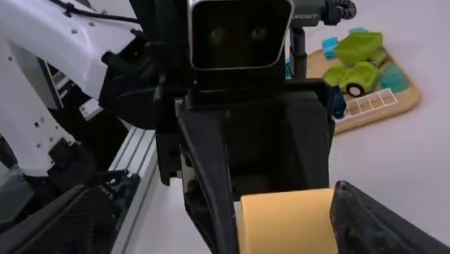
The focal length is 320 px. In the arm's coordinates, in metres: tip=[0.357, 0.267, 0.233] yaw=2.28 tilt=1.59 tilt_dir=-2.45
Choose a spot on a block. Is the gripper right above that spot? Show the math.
Block: pixel (289, 236)
Where the gripper would land: (236, 236)
Gap right in the image ≈ 0.015 m
Gap up in the image ≈ -0.004 m
Image right, in the arm's axes = (cos(yaw), sin(yaw)) = (cos(2.28), sin(2.28)) = (-0.651, 0.759)
Image up, in the arm's axes = (-sin(yaw), cos(yaw)) = (-0.759, -0.651)
Move = gap right · image right + gap up · image up = 0.015 · (-0.651, 0.759) + (-0.004) · (-0.759, -0.651) = (-0.007, 0.014) m
Target = tip + move = (0.357, 0.267) + (-0.007, 0.014) = (0.350, 0.281) m
Length of the move = √((-0.007)² + 0.014²) = 0.016 m
Lined up (within 0.02 m)? 0.016 < 0.02, so yes
